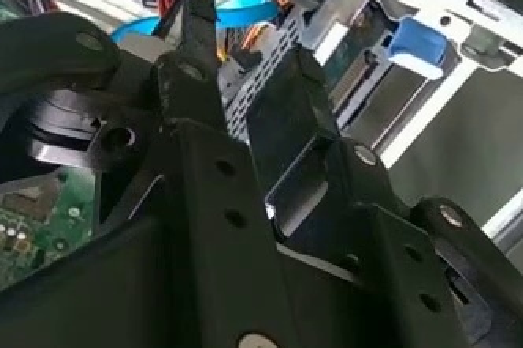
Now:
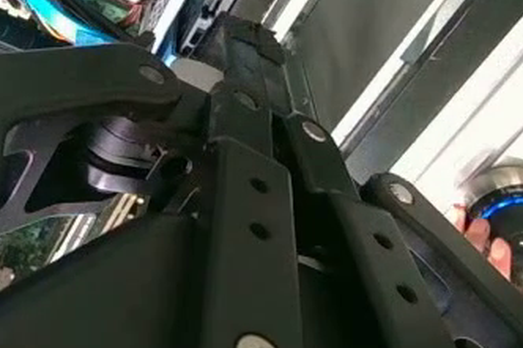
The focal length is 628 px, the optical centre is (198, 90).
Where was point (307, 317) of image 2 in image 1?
on the gripper
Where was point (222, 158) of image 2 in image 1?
on the gripper
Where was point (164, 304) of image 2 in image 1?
on the gripper
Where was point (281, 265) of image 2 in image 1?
on the gripper
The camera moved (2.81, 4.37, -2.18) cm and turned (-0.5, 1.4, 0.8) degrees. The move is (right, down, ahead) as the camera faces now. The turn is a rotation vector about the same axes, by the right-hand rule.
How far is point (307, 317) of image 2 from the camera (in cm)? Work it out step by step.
Match in image 1: it moves with the camera, so can't triangulate
Depth ≈ 8.3 cm
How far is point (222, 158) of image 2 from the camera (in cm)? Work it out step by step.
Match in image 1: it moves with the camera, so can't triangulate
Depth ≈ 9.4 cm
